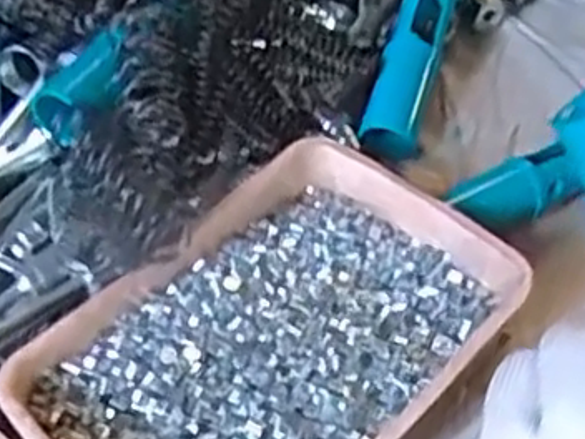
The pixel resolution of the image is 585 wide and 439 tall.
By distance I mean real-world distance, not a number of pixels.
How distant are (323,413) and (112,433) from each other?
0.284 ft

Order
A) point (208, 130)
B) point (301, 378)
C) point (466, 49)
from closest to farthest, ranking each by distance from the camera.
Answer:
point (301, 378)
point (208, 130)
point (466, 49)

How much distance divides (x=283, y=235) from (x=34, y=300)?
11.8cm

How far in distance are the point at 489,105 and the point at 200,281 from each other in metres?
0.208

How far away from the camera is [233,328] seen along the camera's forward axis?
430mm

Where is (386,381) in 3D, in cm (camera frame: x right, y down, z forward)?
(3.9, 6.7, 40.7)

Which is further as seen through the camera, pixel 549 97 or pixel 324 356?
pixel 549 97

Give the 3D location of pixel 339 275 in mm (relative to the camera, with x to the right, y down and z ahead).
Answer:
(22, 25, 449)

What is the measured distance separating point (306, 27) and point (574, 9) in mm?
182

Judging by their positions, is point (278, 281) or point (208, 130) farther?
point (208, 130)

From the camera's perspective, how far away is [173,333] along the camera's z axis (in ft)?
1.401

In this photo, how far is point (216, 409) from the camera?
0.407 m

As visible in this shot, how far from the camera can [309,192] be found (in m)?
0.490

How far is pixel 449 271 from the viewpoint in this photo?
1.466ft

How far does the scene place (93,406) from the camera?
405mm

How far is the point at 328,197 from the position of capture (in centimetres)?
48.6

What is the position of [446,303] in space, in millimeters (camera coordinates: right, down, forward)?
(68, 37, 435)

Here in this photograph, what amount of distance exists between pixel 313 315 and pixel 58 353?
0.361ft

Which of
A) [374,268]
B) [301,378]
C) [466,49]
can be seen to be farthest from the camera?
[466,49]

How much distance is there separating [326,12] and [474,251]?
0.594 ft

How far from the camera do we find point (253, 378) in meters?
0.414

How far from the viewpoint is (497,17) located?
1.950 feet

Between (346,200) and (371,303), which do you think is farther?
(346,200)
